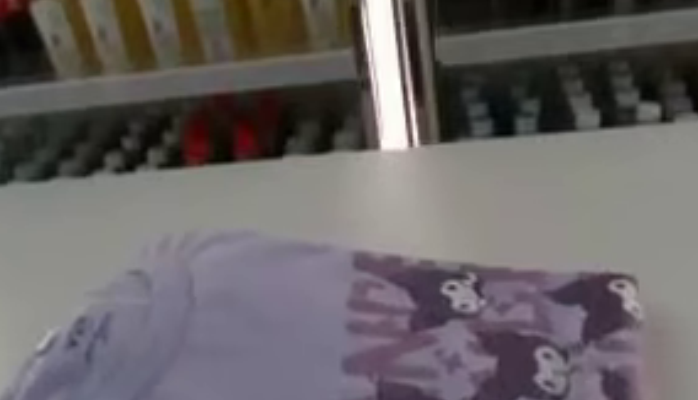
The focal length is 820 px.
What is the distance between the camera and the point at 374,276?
402 millimetres

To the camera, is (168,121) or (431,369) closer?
(431,369)

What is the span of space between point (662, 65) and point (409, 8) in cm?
50.7

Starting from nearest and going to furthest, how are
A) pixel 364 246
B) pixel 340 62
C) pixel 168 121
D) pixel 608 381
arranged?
pixel 608 381 < pixel 364 246 < pixel 340 62 < pixel 168 121

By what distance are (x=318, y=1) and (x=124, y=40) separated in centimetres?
27.5

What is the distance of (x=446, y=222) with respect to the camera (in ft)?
1.593

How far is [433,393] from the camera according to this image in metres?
0.330

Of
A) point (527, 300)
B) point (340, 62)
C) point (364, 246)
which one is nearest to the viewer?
point (527, 300)

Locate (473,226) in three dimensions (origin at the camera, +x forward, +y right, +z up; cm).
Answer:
(47.7, 7.4, -1.7)

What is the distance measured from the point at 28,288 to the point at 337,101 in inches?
35.76

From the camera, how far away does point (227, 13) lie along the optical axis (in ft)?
3.685

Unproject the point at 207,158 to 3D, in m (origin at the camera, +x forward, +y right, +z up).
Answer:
(1.206, -0.201, 0.057)

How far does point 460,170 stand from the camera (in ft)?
1.787

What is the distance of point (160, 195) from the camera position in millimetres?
588

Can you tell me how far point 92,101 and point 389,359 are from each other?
3.034ft

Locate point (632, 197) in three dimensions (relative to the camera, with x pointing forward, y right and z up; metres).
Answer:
(0.478, 0.170, 0.001)

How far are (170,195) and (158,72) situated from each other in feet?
1.971

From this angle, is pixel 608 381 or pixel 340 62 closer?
pixel 608 381

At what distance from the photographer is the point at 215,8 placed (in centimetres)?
112.2

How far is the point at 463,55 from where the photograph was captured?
1069mm

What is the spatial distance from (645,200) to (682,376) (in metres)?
0.163

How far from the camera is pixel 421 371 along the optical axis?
34.3 cm

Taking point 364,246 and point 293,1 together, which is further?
point 293,1
